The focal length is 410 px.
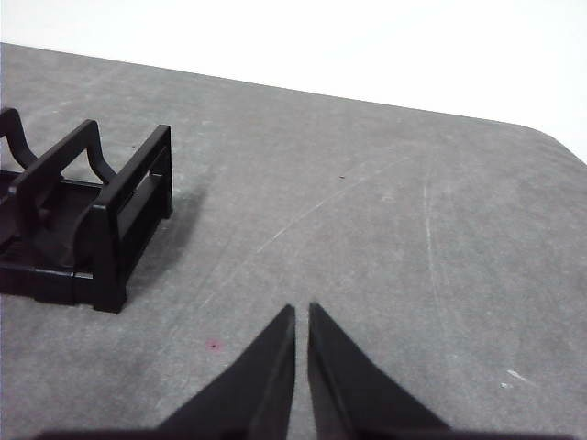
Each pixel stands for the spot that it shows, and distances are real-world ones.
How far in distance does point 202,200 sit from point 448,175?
30.0 cm

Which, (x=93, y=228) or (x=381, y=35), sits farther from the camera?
(x=381, y=35)

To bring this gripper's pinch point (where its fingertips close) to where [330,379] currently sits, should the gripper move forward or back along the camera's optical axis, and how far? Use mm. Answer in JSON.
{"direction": "back", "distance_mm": 41}

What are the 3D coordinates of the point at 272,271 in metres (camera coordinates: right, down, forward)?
(-0.021, 0.040, 0.311)

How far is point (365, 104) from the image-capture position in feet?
2.270

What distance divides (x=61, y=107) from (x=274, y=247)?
34.1cm

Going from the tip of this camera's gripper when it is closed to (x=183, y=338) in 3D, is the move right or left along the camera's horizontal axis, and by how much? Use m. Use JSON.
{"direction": "left", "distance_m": 0.071}

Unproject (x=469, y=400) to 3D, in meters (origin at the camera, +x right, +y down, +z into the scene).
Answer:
(0.099, 0.107, 0.245)

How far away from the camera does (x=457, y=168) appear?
526 millimetres

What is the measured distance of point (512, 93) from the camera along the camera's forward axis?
0.691 meters

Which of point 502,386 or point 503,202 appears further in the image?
point 503,202

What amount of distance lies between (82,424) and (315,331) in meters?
0.163

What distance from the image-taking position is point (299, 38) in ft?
2.141

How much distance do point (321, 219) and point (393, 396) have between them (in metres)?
0.307

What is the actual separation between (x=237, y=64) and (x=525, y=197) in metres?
0.472

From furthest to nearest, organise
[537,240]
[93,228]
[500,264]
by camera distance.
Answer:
1. [537,240]
2. [500,264]
3. [93,228]

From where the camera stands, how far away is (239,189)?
0.401 m

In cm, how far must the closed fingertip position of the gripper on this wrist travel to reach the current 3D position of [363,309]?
17.9

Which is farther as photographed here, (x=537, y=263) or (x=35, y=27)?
(x=35, y=27)

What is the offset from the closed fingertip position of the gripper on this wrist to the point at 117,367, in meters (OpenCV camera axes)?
(-0.101, 0.052, 0.104)

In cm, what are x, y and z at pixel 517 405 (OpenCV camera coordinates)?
(12.9, 11.1, 24.6)

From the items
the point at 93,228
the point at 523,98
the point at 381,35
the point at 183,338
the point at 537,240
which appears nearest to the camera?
the point at 93,228

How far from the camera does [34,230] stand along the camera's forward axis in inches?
9.34

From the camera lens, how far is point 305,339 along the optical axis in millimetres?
262

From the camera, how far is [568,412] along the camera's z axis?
0.248 metres

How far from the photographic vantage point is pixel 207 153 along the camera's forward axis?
0.454 metres

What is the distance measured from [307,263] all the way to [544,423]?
180 millimetres
